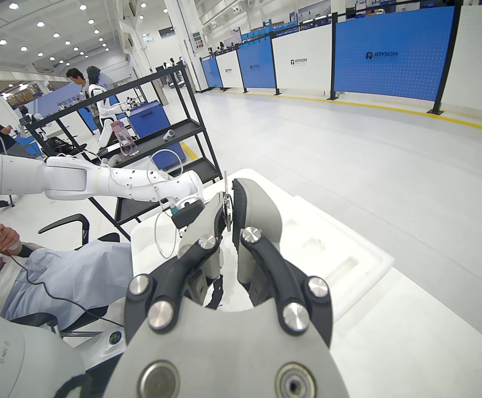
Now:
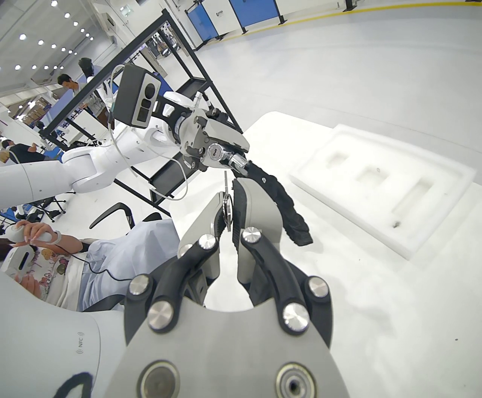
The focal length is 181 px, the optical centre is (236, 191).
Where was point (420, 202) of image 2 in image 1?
[346, 275]
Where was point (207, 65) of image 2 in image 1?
[207, 109]
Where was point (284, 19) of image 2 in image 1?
[279, 92]
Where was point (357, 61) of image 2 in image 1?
[329, 142]
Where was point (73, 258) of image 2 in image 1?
[12, 261]
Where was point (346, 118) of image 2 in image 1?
[312, 186]
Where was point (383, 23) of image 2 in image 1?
[356, 118]
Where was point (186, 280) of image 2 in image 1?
on the gripper
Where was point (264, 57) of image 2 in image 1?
[257, 116]
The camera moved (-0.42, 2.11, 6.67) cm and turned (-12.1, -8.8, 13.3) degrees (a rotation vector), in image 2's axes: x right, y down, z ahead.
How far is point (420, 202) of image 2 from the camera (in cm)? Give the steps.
Same point in image 1: (346, 275)
Lens distortion: too large to triangulate
Estimated depth: about 31.7 cm
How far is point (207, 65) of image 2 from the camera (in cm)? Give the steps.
Same point in image 1: (207, 109)
Lens distortion: small
Corrected for the turn = (207, 109) rotated by (12.1, 8.8, -13.3) degrees = (208, 67)
Disparity in y = 67 - 65 = 2 px, too small to triangulate
Estimated depth: about 407.0 cm
